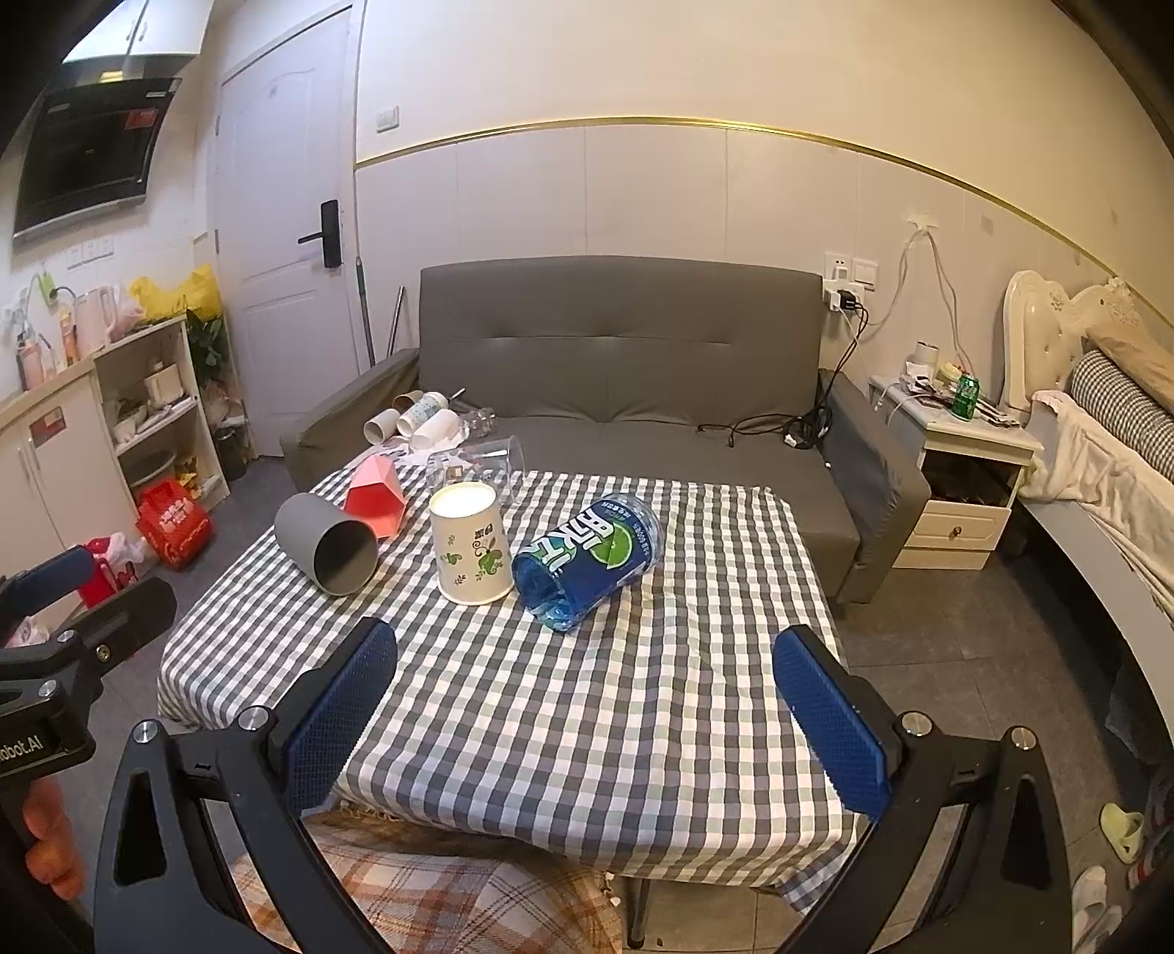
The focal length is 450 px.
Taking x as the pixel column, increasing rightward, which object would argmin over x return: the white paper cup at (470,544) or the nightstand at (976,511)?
the white paper cup
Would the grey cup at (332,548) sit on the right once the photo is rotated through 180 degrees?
yes
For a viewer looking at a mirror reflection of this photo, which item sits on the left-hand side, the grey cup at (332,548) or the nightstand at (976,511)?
the nightstand
